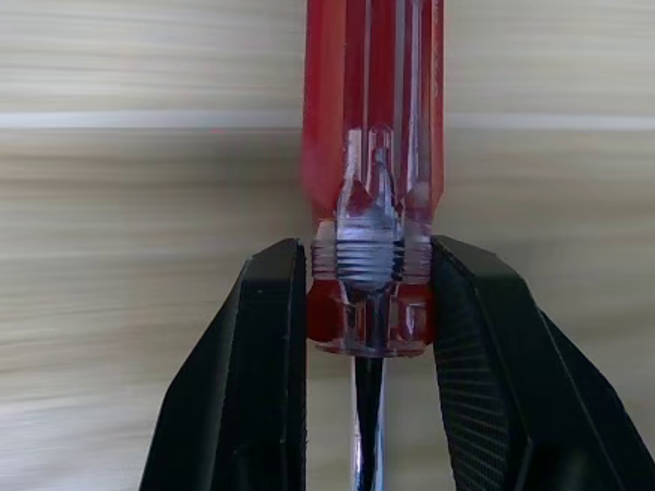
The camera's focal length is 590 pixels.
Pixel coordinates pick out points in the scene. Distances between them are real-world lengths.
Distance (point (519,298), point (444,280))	1.5 cm
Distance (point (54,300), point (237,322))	6.4 cm
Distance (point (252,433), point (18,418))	7.8 cm
